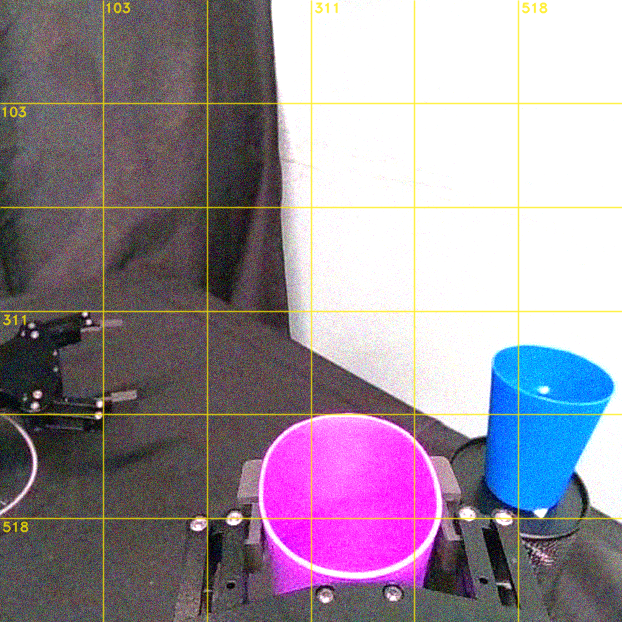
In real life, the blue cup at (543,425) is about 10cm long.
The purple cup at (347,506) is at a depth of 17cm.
